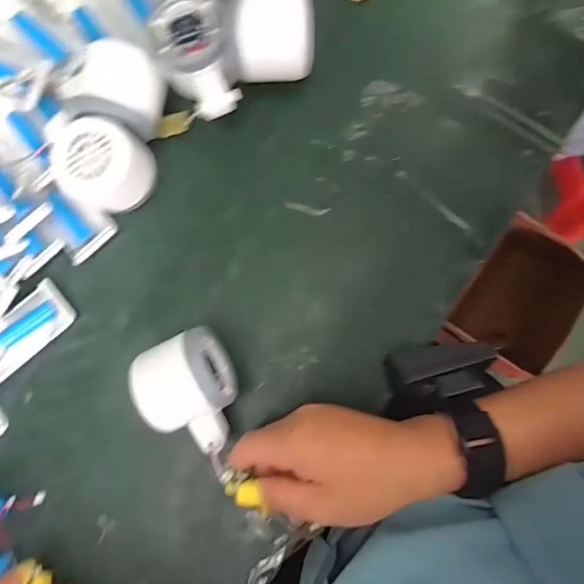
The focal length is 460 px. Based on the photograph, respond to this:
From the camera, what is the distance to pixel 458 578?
26.3 centimetres

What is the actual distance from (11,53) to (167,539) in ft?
1.340

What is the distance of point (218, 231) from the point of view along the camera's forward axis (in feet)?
1.191

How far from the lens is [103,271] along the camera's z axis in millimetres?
371

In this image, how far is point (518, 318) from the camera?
0.884m

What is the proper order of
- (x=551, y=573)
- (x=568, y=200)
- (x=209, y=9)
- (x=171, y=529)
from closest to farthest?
1. (x=551, y=573)
2. (x=209, y=9)
3. (x=171, y=529)
4. (x=568, y=200)

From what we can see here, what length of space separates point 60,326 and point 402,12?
36.4cm

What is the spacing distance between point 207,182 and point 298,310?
0.125 metres

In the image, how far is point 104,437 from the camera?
1.204ft

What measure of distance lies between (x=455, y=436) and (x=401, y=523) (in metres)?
0.081

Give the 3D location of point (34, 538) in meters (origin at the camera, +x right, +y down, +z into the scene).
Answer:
(-0.196, 0.188, 0.353)

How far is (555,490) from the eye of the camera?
26.1 cm

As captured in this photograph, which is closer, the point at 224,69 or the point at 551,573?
the point at 551,573

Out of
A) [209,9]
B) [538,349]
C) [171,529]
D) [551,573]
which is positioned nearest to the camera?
[551,573]

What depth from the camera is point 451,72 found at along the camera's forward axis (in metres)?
0.352

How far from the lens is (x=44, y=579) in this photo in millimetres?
341

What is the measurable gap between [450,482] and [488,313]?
740mm

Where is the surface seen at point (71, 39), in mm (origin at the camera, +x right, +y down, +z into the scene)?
(-183, -209, 384)

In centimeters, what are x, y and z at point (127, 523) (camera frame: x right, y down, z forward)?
(-12.7, 17.9, 36.0)

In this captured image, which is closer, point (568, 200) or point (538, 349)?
point (538, 349)

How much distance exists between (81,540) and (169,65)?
14.17 inches

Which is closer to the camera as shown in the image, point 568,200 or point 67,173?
point 67,173

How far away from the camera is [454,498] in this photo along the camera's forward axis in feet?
0.983
